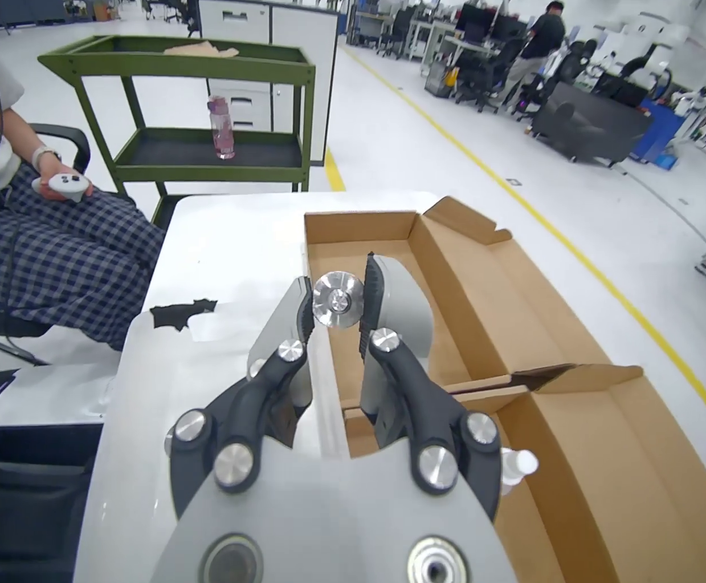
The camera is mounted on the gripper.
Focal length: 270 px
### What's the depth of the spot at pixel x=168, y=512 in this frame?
Looks like 257 mm.

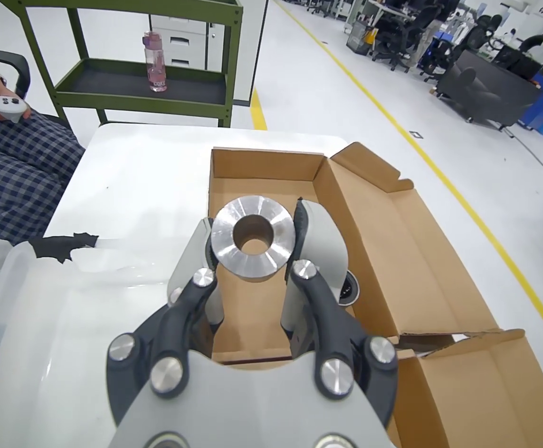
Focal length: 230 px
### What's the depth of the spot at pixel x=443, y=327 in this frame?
Looks like 333 mm.

